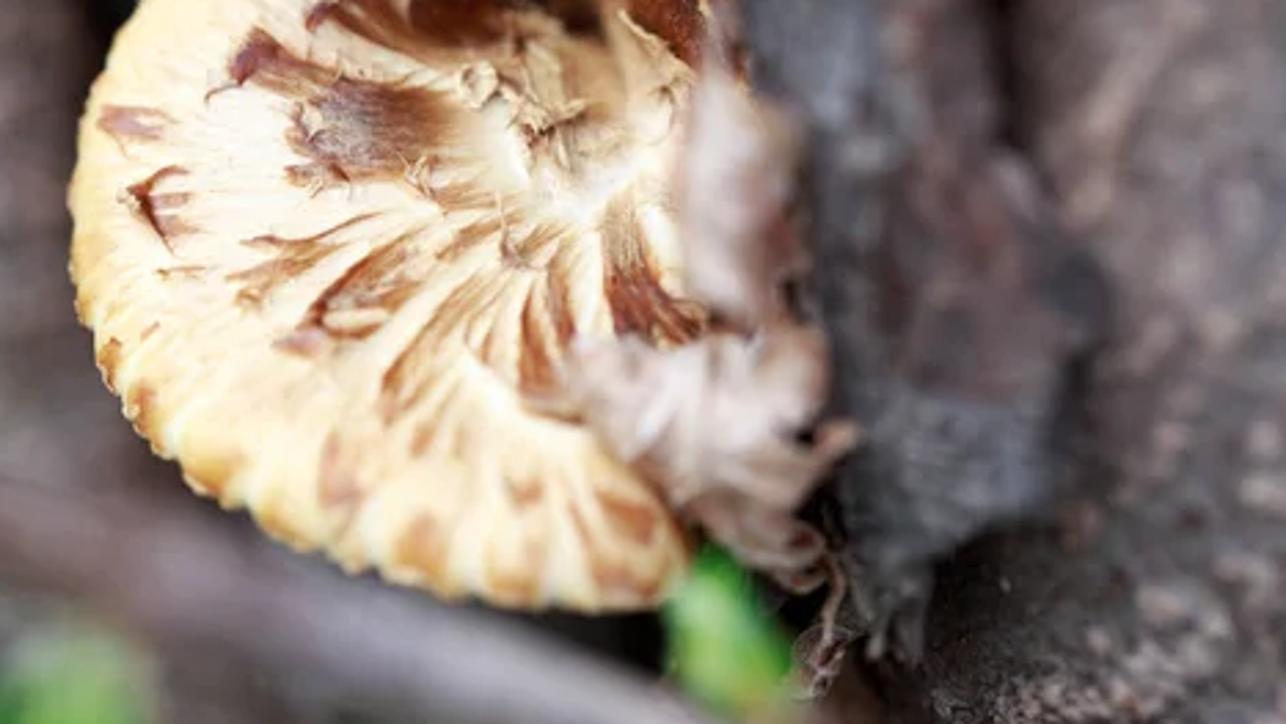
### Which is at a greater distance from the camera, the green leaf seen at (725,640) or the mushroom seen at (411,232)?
green leaf

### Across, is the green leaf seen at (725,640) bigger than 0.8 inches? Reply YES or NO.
NO

